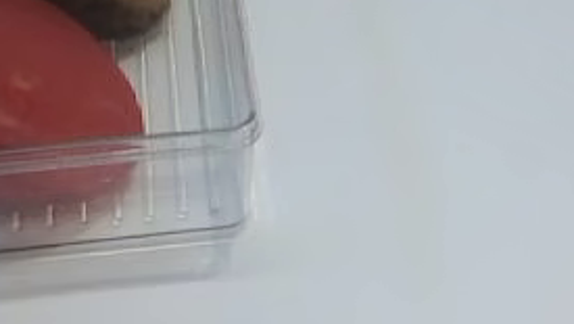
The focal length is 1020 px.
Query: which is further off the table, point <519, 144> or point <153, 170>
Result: Point <153, 170>
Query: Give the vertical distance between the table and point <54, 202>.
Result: 2.2 cm
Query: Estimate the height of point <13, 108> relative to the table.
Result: 4.7 cm
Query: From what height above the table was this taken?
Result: 26.8 cm
